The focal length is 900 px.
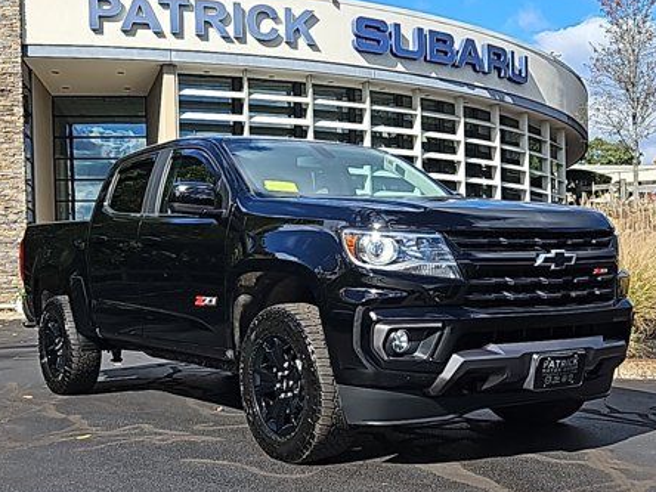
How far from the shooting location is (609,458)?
5.05 meters

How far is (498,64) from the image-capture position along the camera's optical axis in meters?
24.0

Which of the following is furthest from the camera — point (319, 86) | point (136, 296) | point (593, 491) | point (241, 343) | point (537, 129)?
point (537, 129)

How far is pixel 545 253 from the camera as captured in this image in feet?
15.6

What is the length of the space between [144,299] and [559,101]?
23.4 metres

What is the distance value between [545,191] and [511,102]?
372 cm

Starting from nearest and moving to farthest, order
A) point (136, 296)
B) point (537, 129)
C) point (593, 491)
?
1. point (593, 491)
2. point (136, 296)
3. point (537, 129)

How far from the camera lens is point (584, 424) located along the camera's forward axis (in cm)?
603

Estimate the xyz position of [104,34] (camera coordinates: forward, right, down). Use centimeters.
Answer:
(1907, -468, -441)

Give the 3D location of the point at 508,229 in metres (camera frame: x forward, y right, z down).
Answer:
(4.66, 0.93, -0.08)

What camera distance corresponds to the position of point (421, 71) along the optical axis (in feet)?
72.9

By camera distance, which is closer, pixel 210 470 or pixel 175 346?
pixel 210 470

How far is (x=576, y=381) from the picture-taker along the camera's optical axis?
15.7ft

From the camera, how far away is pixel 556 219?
4892 mm

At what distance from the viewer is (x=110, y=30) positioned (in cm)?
1909

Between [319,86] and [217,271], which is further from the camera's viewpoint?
[319,86]

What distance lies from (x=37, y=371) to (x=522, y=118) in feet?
63.8

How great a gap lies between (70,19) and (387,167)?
14607 millimetres

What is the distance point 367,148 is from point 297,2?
14479 mm

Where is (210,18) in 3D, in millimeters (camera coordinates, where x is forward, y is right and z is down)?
(19687, -2532, -4892)

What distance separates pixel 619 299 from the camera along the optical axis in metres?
5.24

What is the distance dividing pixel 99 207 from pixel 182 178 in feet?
3.82

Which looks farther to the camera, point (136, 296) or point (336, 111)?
point (336, 111)
